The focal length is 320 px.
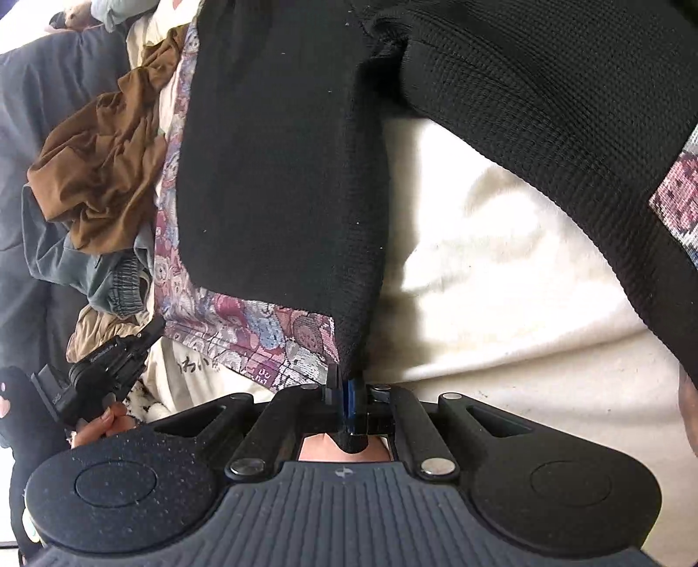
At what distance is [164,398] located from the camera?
0.468 meters

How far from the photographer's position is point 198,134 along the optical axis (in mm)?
277

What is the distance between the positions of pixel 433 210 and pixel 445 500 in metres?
0.107

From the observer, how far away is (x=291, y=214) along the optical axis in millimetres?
186

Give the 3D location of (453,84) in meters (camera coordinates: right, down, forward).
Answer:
(0.041, -0.080, 0.099)

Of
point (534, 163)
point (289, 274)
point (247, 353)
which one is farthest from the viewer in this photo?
point (247, 353)

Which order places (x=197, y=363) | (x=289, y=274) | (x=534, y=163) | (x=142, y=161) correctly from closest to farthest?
(x=534, y=163), (x=289, y=274), (x=197, y=363), (x=142, y=161)

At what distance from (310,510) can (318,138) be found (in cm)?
17.4

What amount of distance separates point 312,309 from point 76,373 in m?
0.313

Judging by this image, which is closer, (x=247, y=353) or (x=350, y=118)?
(x=350, y=118)

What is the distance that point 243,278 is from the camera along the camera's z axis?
0.737 ft

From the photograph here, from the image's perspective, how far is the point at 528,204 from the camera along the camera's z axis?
100 mm

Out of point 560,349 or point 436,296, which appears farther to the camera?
point 436,296

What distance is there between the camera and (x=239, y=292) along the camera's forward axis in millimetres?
232

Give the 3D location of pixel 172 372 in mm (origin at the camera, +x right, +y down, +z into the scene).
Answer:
(-231, 102, 384)

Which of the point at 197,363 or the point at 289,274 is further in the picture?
the point at 197,363

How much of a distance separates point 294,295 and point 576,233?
6.00 inches

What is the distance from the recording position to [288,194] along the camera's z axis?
187 millimetres

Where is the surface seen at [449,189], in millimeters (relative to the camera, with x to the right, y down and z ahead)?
(42, -43, 120)

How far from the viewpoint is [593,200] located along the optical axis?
0.075m

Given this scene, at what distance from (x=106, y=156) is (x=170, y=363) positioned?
0.376 meters

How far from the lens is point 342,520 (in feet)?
0.153

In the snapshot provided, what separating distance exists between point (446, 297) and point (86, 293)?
2.253ft
